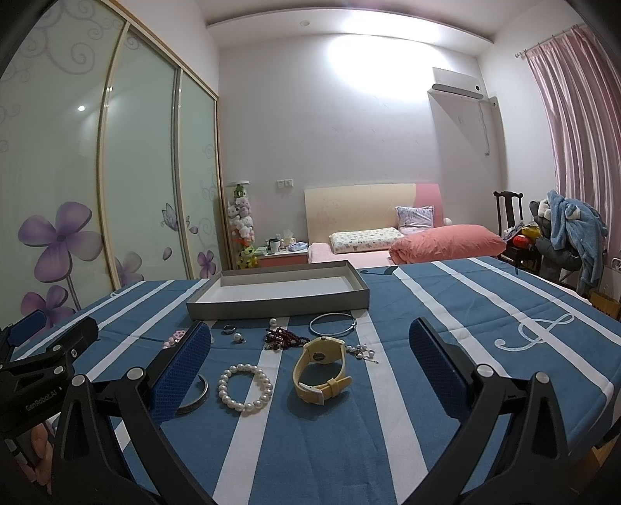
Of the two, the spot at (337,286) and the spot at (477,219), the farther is the spot at (477,219).
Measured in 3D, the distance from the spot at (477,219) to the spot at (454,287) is 265.5 cm.
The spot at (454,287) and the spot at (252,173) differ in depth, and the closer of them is the spot at (454,287).
